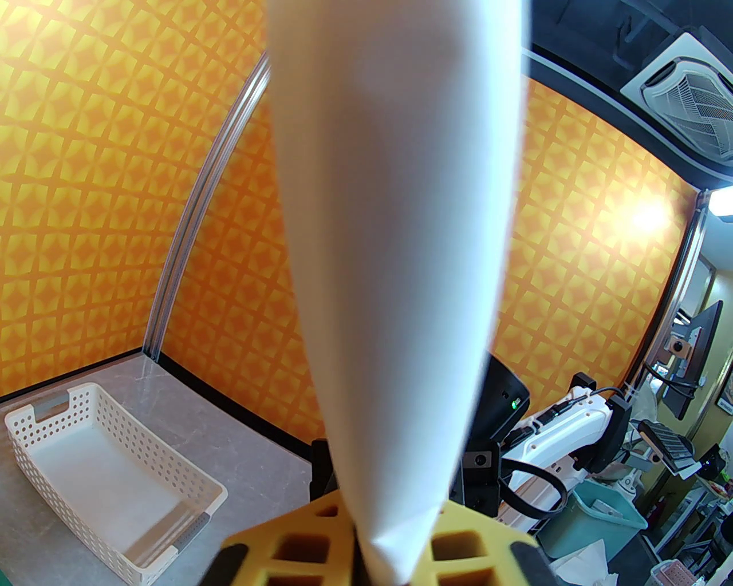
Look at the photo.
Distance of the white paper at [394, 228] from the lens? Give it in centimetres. 3.9 cm or so.
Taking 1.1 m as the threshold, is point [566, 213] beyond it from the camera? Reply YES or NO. NO
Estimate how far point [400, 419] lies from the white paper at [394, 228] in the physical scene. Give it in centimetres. I get 2.3 cm.
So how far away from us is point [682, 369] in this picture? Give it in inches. The camera is 22.1 in from point [682, 369].
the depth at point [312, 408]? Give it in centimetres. About 79.1 cm from the camera.
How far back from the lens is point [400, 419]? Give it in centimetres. 4.6 cm.
